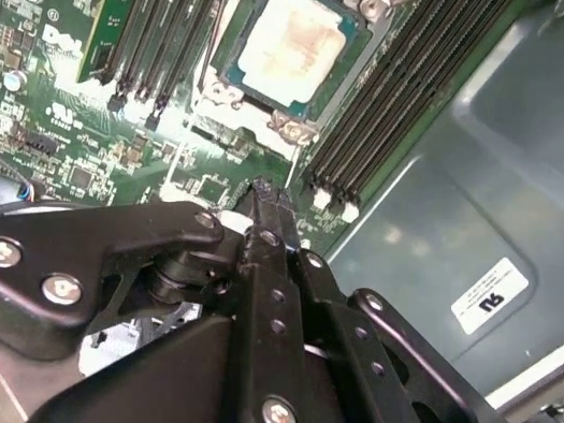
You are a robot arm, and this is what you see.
- Report the depth value at the cpu.
A) 206 mm B) 107 mm
- A) 206 mm
- Test: the cpu width greater than 73 mm?
A) Yes B) No
- B) No
